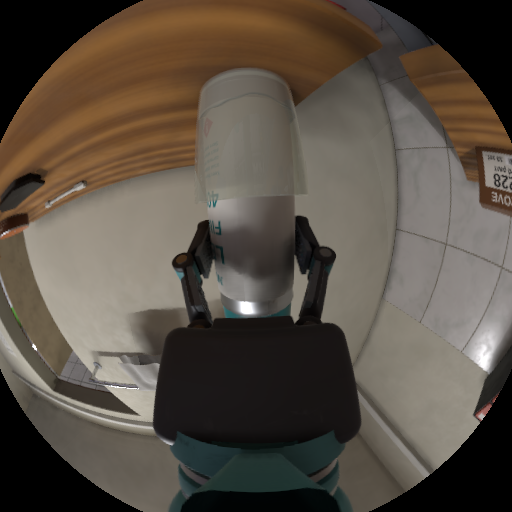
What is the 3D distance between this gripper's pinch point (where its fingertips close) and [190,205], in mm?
270

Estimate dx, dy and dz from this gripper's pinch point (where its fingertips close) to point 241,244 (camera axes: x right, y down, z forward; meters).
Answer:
(-0.006, 0.009, -0.035)

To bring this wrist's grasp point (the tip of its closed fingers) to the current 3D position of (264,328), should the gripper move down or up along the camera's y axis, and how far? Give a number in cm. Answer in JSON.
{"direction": "down", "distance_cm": 4.3}

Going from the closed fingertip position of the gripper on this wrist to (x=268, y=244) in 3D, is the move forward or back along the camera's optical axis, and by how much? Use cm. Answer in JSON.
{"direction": "back", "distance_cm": 3.4}

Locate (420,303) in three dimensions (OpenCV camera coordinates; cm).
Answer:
(72.4, 20.9, 46.7)

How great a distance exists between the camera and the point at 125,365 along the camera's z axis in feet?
0.975

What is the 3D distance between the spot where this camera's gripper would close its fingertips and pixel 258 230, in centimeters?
3.8

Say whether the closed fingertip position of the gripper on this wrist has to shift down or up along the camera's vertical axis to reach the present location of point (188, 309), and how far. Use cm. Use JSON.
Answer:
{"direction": "down", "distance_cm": 4.5}

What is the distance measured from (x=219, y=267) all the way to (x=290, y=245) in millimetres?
52

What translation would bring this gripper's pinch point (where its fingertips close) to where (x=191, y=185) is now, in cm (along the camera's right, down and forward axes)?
(-14.0, -13.9, 19.5)

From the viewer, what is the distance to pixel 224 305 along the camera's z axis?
13.1 centimetres

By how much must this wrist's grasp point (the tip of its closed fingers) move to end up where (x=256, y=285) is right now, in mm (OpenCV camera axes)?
(3, 35, -26)

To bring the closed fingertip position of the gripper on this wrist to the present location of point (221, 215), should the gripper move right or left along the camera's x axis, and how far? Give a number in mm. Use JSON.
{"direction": "left", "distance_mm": 19}

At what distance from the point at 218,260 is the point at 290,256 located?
0.165 feet

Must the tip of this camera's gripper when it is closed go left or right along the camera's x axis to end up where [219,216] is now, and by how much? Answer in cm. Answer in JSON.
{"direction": "left", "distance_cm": 2.0}

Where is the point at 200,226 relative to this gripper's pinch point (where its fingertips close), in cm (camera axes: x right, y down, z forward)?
(-4.2, -0.7, -0.8)

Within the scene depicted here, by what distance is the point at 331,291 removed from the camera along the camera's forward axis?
0.547 meters

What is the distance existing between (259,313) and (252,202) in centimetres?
7.7

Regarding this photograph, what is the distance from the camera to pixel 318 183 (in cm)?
41.2

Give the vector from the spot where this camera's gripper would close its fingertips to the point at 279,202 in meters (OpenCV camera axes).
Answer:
(0.016, -0.016, -0.039)
